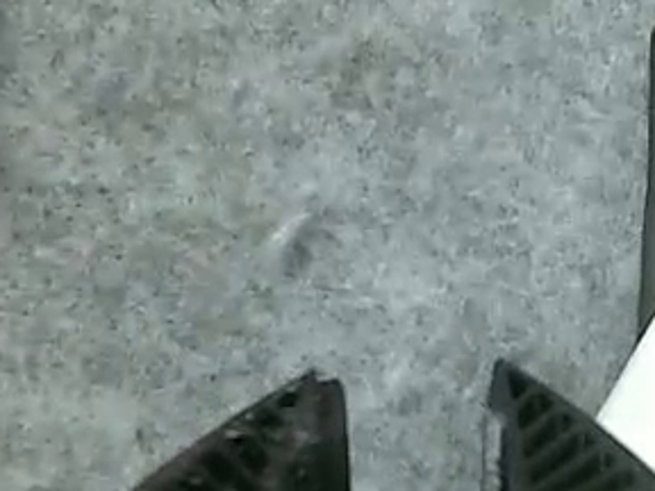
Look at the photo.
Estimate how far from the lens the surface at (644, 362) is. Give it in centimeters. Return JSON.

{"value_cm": 17.1}

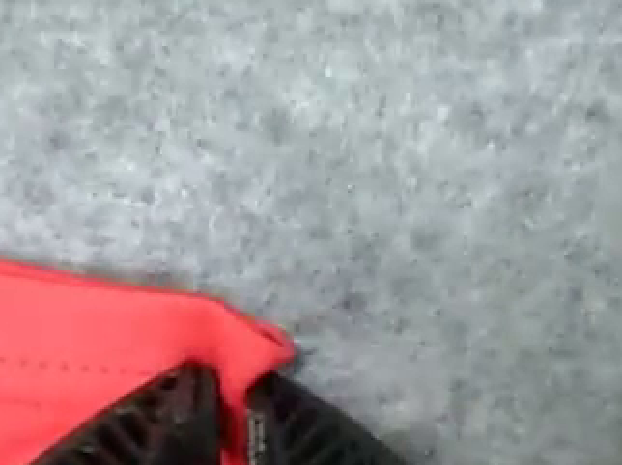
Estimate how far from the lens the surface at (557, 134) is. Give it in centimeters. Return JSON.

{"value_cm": 11.5}

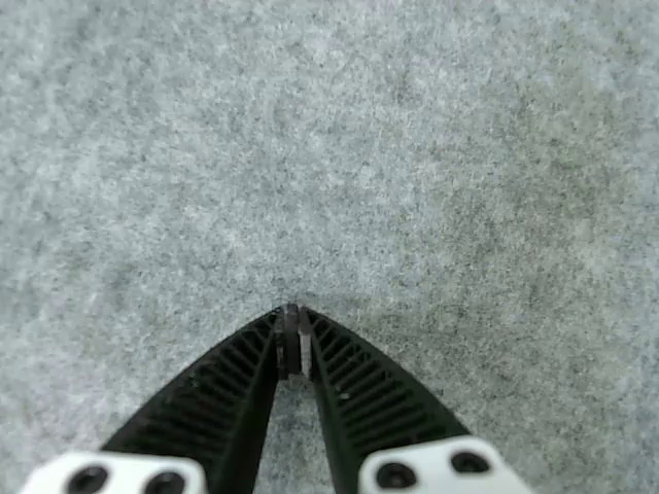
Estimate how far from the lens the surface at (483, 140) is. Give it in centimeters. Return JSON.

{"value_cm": 12.9}

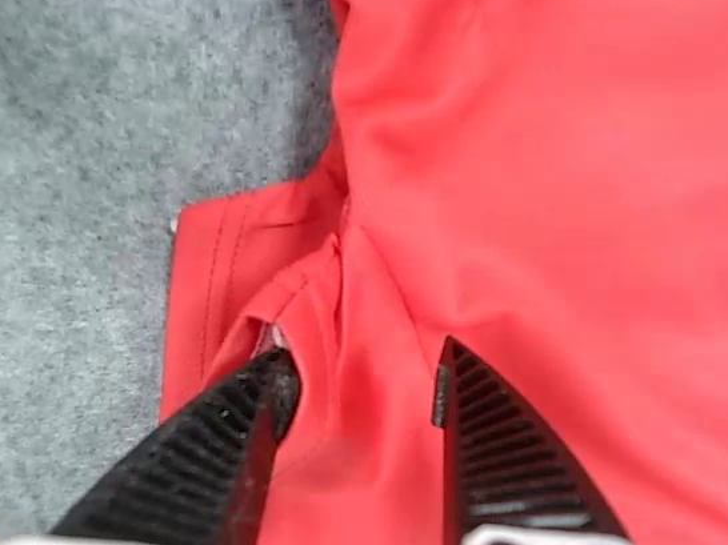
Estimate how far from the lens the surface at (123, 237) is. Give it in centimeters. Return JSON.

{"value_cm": 16.8}

